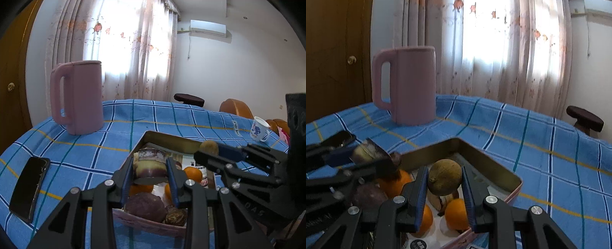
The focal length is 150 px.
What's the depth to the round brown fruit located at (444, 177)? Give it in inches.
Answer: 3.9
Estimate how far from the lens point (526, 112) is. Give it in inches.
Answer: 15.6
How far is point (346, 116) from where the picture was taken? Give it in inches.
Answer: 14.2
